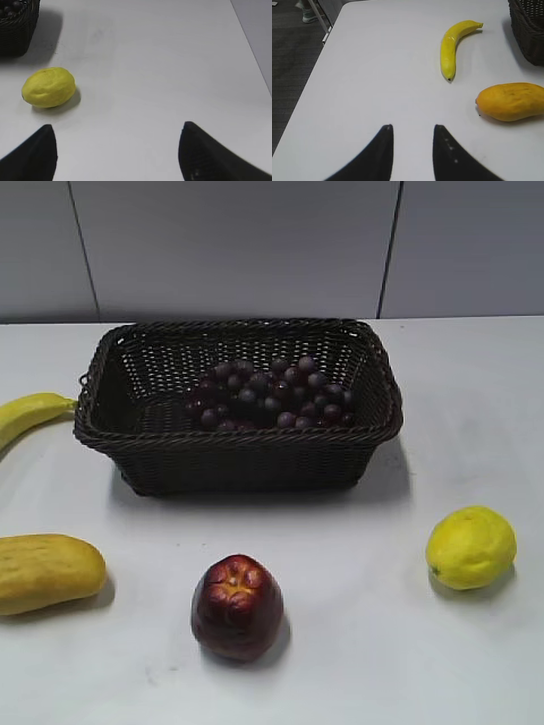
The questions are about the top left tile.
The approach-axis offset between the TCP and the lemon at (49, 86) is 234 millimetres.
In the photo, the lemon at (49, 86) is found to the left of the gripper.
